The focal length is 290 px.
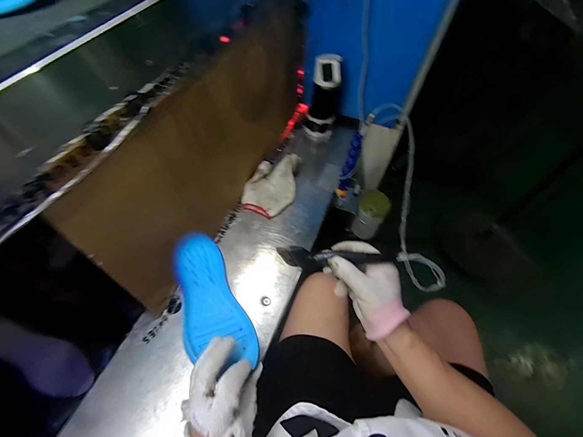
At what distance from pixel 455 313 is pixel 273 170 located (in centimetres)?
49.9

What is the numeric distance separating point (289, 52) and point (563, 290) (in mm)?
1593

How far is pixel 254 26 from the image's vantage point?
0.54 metres

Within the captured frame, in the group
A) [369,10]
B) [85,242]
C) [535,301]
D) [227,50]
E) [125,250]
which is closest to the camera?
[85,242]

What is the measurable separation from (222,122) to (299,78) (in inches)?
15.30

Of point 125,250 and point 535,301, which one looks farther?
point 535,301

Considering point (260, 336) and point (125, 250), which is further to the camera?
point (260, 336)

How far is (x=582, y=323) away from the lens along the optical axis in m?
1.32

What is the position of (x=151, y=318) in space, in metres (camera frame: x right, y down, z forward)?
(-0.253, 0.180, 0.531)

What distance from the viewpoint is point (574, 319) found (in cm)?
133.3

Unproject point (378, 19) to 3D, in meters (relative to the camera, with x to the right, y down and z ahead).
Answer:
(0.189, -0.431, 0.634)

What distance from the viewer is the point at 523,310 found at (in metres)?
1.44

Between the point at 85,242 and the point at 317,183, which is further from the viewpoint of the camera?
the point at 317,183

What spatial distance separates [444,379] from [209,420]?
0.867 ft

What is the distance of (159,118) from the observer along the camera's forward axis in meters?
0.39

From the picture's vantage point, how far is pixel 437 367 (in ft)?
1.12

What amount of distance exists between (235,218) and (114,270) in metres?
0.29

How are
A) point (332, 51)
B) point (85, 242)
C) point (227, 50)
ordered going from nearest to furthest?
point (85, 242) < point (227, 50) < point (332, 51)

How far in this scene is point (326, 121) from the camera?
2.591 feet

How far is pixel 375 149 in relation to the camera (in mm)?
903

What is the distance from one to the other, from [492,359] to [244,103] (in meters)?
1.18

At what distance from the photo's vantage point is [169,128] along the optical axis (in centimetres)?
41.0

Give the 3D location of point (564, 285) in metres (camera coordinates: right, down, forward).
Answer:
(1.250, 0.306, 1.345)
